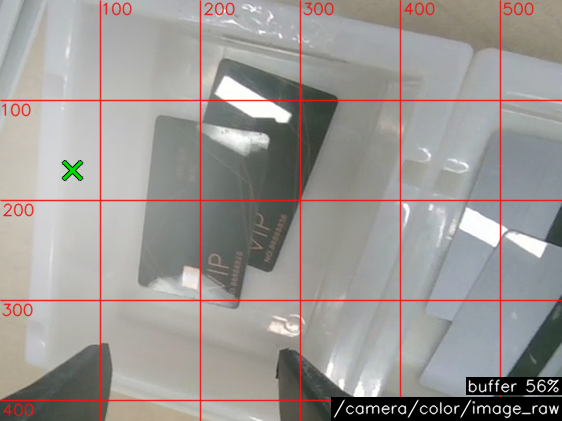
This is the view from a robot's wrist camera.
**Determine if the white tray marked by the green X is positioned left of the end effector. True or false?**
True.

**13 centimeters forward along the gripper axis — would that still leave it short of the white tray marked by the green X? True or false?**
False.

